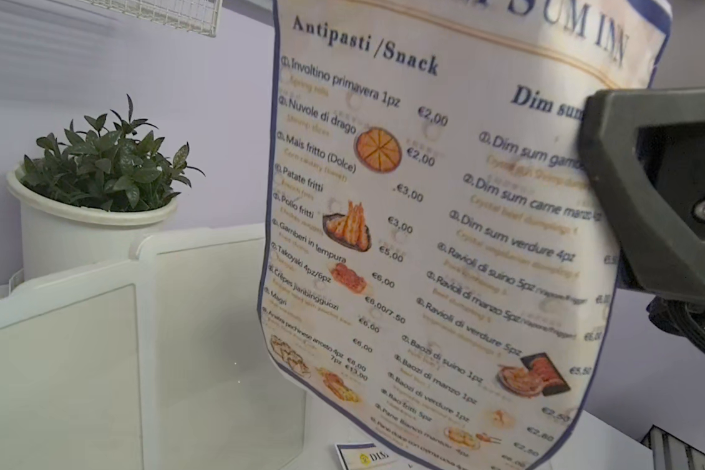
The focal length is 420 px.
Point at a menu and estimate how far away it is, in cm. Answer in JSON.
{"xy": [459, 15], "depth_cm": 10.8}
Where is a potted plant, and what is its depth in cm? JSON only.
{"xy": [93, 192], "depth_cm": 41.9}
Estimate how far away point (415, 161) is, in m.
0.128
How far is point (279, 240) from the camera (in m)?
0.176
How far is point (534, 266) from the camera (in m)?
0.122
